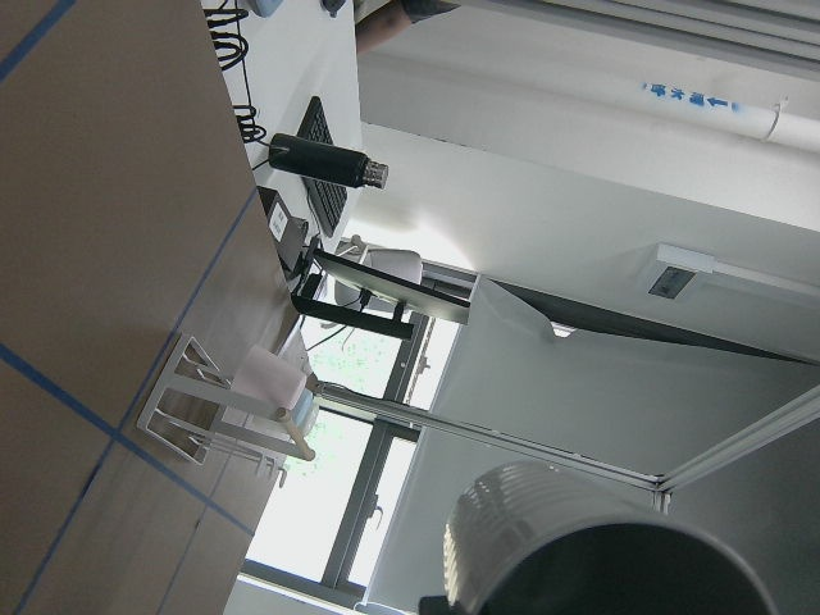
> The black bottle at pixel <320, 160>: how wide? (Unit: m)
0.065 metres
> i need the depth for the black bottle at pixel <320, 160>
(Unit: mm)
1127 millimetres
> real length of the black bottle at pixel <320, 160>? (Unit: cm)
23.0 centimetres
